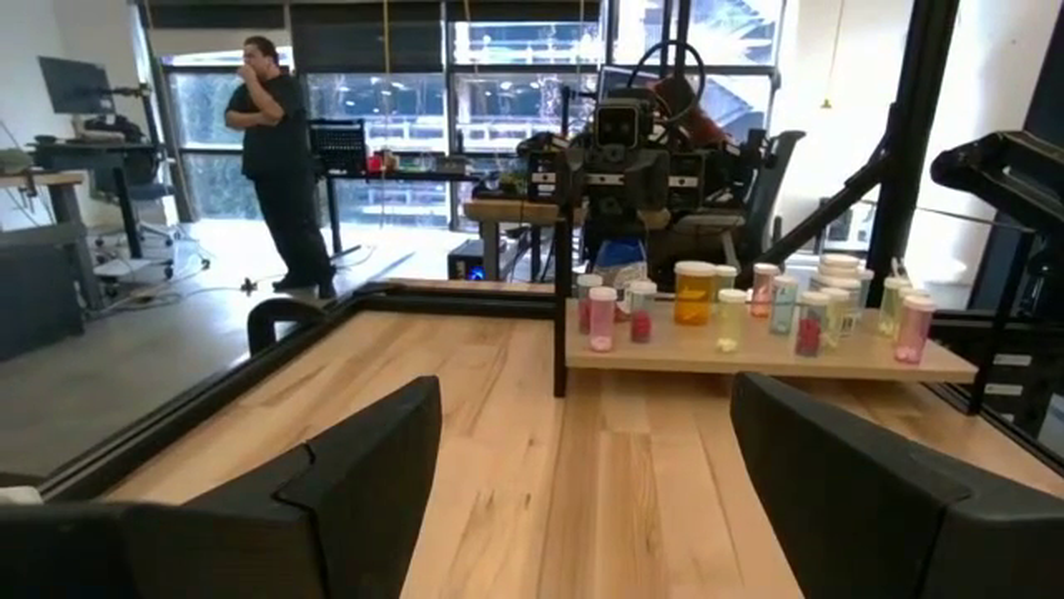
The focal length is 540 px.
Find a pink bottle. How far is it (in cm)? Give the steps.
Location: (918, 308)
Endpoints: (904, 362), (921, 296)
Size in the image = √((921 − 904)² + (362 − 296)²) = 68 px
Physical size ≈ 6.7 cm
Distance from the camera = focal length × physical size ÷ size in the image = 540 × 6.7 ÷ 68 = 53.2 cm
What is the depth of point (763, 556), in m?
0.337
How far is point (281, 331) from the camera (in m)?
0.701
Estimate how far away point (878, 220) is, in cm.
68.4
